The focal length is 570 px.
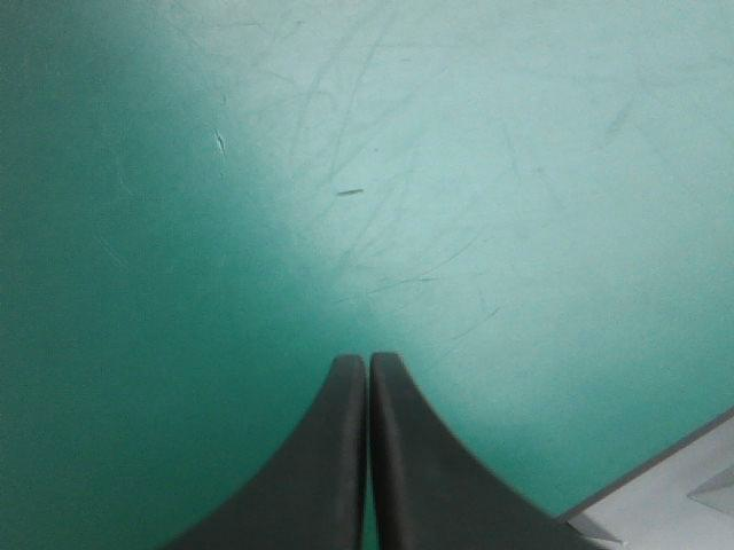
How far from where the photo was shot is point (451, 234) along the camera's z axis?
201mm

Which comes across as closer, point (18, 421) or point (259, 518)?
point (259, 518)

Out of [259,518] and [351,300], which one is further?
[351,300]

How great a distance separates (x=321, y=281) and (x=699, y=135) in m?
0.145

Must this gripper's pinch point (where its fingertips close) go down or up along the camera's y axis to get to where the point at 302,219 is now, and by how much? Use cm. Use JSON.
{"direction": "up", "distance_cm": 4.1}

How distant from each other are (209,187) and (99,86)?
0.055 m

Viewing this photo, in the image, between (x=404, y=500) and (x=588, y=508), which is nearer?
(x=404, y=500)

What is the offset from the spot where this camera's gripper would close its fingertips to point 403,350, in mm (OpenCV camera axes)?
(12, 4, 75)

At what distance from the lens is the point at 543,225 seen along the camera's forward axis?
0.202m

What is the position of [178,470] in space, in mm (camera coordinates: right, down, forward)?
(-61, 74, 189)

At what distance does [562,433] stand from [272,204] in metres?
0.126

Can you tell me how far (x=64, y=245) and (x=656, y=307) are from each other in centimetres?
20.6

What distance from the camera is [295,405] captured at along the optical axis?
0.192m

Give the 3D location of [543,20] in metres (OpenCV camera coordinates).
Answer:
(0.067, -0.084, 0.212)

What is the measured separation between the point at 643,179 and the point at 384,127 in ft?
0.309

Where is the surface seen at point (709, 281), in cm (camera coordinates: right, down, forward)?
(12.0, 1.2, 19.9)

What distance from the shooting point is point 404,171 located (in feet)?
0.670

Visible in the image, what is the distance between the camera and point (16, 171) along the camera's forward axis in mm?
202

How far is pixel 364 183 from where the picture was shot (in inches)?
8.01

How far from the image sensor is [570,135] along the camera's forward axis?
0.677 ft

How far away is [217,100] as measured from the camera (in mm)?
207

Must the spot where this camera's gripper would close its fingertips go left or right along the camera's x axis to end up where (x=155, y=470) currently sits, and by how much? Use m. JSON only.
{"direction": "left", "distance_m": 0.070}

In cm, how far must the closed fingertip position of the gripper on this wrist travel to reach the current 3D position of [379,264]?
8.3

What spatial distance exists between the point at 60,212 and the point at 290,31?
105 mm

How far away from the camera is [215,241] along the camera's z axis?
0.200 metres
